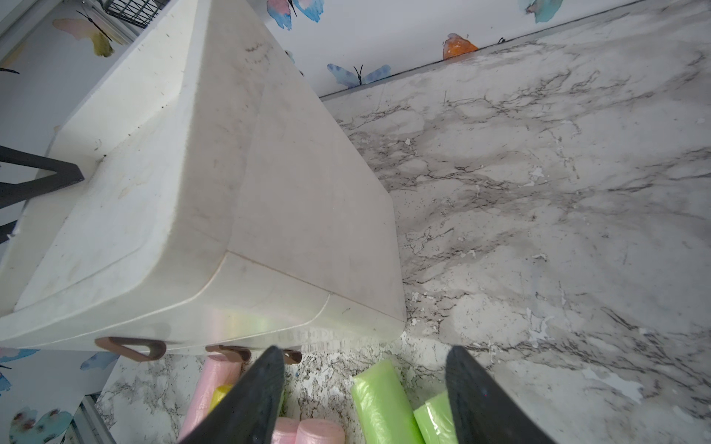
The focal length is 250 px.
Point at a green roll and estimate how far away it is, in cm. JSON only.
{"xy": [386, 417], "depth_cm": 21.8}
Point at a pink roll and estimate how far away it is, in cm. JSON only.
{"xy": [220, 372], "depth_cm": 34.5}
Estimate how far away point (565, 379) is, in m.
0.20
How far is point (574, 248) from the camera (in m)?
0.23
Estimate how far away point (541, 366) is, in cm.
21.4
